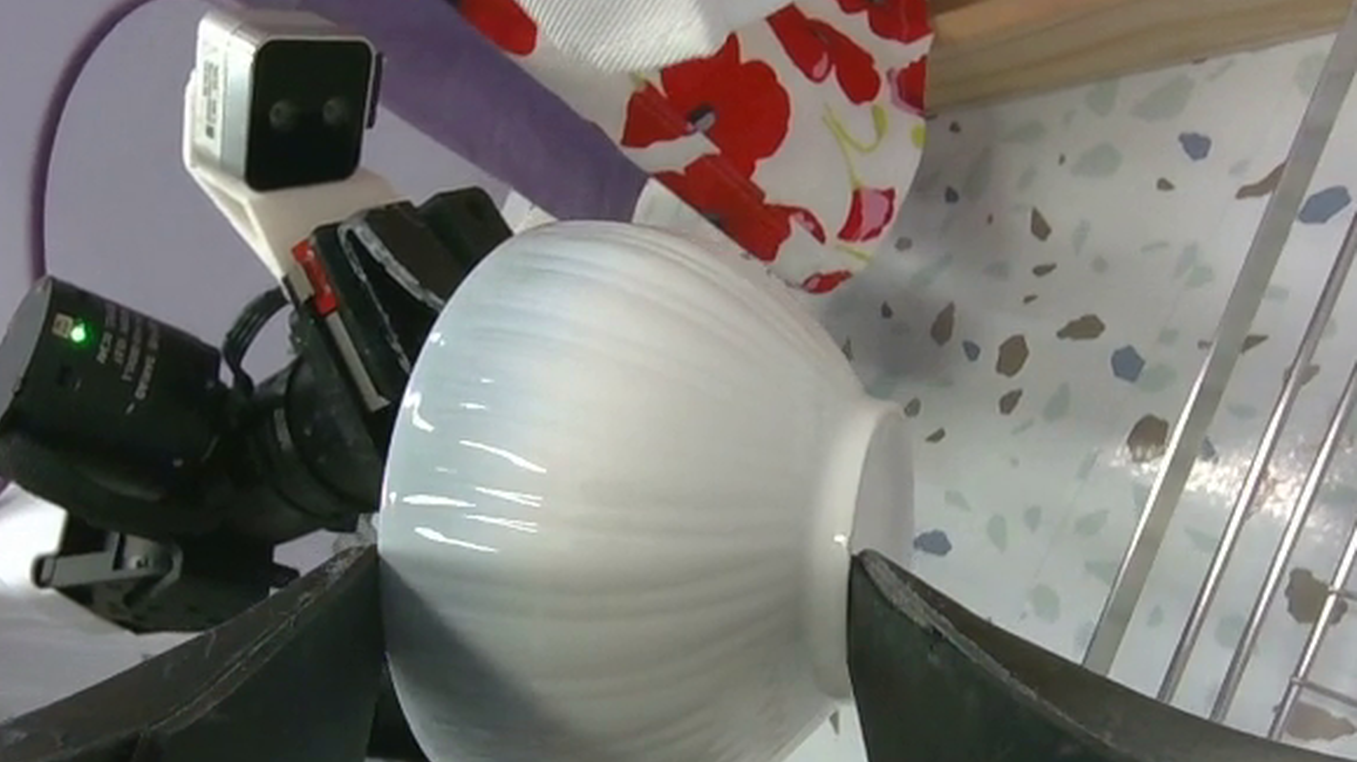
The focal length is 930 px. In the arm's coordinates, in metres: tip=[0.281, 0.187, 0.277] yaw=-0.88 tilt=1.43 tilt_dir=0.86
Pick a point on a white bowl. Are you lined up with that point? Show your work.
White bowl: pixel (645, 467)
Going straight down, the gripper lands at: (1225, 744)
Gap right in the picture: about 0.022 m (as if seen from straight overhead; perspective puts the point's pixel left of the landing spot)
Gap up in the picture: about 0.005 m
Picture right, in the arm's axes = (cos(yaw), sin(yaw)) = (cos(-0.88), sin(-0.88)) = (0.637, -0.771)
Picture up, in the arm's axes = (-sin(yaw), cos(yaw)) = (0.771, 0.637)
Move = gap right * picture right + gap up * picture up = 0.022 * (0.637, -0.771) + 0.005 * (0.771, 0.637) = (0.018, -0.014) m
New position = tip + move = (0.281, 0.187) + (0.018, -0.014) = (0.299, 0.173) m
Length of the move = sqrt(0.018^2 + (-0.014)^2) = 0.023 m
Lined up (within 0.02 m)? 0.023 >= 0.02, so no
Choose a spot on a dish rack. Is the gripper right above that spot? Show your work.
Dish rack: pixel (1287, 484)
Going straight down, the gripper lands at: (1225, 744)
Gap right in the picture: about 0.041 m
Gap up in the picture: about 0.080 m
Picture right, in the arm's axes = (cos(yaw), sin(yaw)) = (cos(-0.88), sin(-0.88)) = (0.637, -0.771)
Picture up, in the arm's axes = (-sin(yaw), cos(yaw)) = (0.771, 0.637)
Move = gap right * picture right + gap up * picture up = 0.041 * (0.637, -0.771) + 0.080 * (0.771, 0.637) = (0.088, 0.019) m
New position = tip + move = (0.281, 0.187) + (0.088, 0.019) = (0.369, 0.206) m
Length of the move = sqrt(0.088^2 + 0.019^2) = 0.090 m
Lined up (within 0.02 m)? 0.090 >= 0.02, so no
